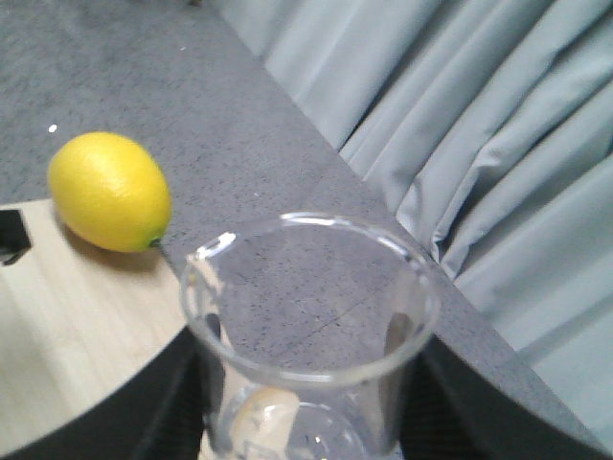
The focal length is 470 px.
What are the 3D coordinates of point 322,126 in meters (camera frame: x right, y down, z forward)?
(0.017, -0.131, 0.659)

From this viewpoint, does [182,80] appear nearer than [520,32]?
No

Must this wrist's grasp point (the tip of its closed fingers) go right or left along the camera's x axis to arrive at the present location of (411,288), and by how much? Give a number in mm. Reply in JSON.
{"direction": "right", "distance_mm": 21}

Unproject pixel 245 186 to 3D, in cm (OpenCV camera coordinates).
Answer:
(-6.6, -3.4, 48.2)

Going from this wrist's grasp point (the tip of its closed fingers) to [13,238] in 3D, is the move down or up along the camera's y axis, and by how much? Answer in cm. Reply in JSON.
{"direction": "up", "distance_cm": 2.5}

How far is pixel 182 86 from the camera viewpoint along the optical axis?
549 millimetres

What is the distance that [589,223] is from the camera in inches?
18.70

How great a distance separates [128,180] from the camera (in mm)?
282

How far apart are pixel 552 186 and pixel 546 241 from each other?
0.192 ft

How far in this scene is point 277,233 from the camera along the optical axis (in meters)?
0.106

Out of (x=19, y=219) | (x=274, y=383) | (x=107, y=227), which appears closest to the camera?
(x=274, y=383)

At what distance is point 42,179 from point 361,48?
0.407m

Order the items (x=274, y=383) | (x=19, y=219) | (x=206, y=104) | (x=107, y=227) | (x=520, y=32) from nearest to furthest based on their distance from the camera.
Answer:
1. (x=274, y=383)
2. (x=19, y=219)
3. (x=107, y=227)
4. (x=520, y=32)
5. (x=206, y=104)

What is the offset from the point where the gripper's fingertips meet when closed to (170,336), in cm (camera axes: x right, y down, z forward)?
(-8.8, 4.2, 17.9)

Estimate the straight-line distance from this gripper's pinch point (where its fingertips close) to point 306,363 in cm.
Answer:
0.9

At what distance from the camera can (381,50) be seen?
0.581 metres

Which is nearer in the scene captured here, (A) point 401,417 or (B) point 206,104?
(A) point 401,417

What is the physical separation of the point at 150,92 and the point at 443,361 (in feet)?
1.604

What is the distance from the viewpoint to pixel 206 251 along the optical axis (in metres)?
0.099

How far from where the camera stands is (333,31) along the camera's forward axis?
0.636 m

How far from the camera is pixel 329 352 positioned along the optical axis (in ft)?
0.399

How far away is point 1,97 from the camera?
1.265 feet

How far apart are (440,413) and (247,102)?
22.35 inches

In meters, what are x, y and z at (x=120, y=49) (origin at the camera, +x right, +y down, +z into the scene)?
(-0.214, -0.192, 0.533)

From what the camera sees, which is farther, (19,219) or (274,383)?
(19,219)

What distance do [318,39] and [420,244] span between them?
0.315 metres
